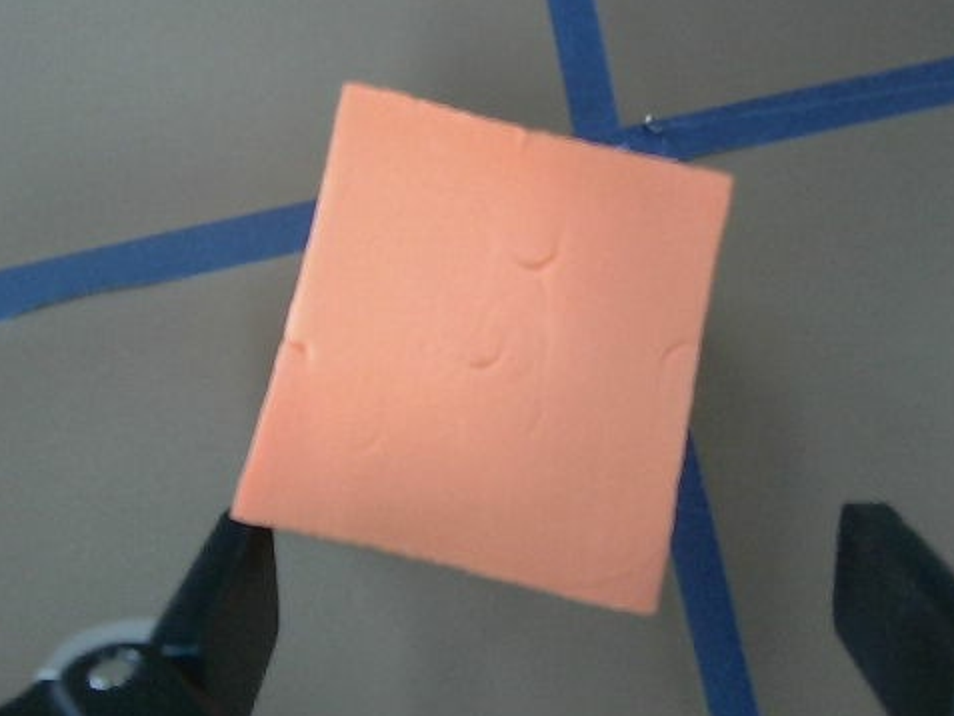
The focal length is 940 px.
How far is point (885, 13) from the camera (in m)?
0.207
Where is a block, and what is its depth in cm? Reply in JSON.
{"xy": [477, 407], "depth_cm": 13.1}
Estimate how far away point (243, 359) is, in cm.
19.5
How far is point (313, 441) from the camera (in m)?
0.130
